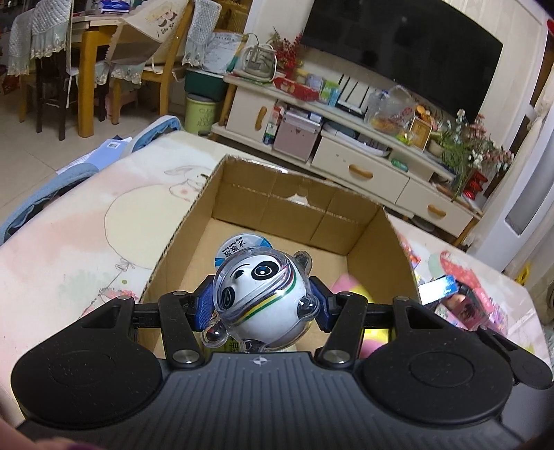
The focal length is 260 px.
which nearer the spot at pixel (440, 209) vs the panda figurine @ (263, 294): panda figurine @ (263, 294)
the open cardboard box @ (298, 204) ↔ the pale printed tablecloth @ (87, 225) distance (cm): 28.7
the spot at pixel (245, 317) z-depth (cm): 11.2
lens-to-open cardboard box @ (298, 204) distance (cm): 33.5
